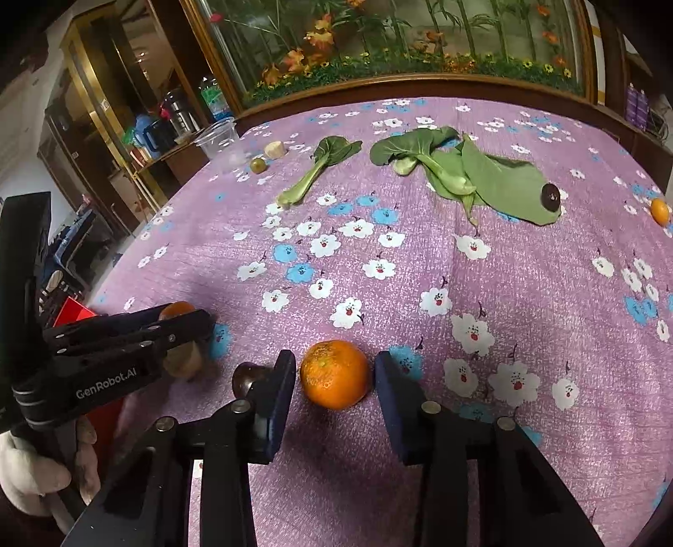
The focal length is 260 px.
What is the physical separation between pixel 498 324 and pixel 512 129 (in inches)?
13.38

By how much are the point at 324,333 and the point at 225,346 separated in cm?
7.0

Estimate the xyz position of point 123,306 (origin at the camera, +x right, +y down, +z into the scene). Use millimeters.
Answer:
(-255, 20, 240)

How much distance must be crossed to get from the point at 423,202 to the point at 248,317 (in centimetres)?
16.2

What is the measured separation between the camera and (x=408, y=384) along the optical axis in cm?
9.1

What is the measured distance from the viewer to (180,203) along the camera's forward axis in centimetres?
37.3

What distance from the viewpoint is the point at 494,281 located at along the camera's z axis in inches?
5.28

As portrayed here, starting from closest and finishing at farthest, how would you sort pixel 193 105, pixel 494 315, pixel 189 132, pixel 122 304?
pixel 494 315 < pixel 122 304 < pixel 193 105 < pixel 189 132

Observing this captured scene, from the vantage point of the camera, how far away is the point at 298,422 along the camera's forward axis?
11.9 cm

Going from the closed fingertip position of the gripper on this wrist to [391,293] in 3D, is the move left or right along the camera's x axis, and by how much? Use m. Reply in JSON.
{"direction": "right", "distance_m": 0.034}

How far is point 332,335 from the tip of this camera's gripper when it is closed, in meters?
0.019

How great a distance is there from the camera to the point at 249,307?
17.6 cm

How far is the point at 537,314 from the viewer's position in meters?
0.113

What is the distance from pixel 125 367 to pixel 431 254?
183 mm

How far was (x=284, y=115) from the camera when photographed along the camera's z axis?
106.2 cm

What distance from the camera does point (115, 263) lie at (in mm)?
1518

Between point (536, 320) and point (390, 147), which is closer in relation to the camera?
point (536, 320)

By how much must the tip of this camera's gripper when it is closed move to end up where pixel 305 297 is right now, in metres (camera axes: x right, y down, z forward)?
(-0.019, -0.032, 0.038)

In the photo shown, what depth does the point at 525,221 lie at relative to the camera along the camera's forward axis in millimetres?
154

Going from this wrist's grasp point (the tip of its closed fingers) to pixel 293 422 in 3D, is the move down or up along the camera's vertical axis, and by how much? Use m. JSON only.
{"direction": "down", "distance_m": 0.031}

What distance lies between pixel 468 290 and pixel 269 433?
0.127 m

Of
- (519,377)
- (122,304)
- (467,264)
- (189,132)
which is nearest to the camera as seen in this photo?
(519,377)

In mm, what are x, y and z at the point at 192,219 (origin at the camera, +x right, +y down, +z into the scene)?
(-195, -99, 311)

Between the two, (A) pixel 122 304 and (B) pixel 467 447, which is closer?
(B) pixel 467 447

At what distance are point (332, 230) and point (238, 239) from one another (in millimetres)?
95

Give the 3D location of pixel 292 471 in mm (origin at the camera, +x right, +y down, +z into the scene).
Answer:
(-20, 89, 103)
